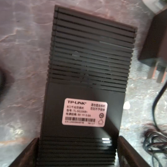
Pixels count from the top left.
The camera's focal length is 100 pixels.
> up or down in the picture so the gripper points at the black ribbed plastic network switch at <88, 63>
up
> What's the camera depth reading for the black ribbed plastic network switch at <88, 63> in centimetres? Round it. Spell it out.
eight centimetres
